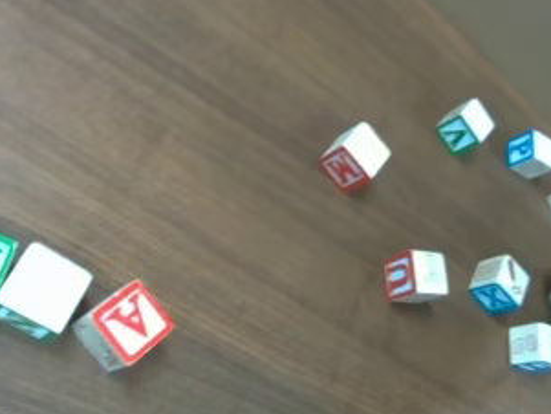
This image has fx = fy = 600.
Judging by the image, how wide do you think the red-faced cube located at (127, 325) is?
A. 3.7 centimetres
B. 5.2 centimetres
A
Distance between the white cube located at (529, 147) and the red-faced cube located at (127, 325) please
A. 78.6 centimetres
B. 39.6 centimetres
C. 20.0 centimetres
B
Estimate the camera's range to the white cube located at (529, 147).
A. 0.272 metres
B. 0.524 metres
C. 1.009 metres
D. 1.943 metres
B
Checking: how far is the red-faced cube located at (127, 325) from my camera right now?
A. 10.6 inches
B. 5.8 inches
A
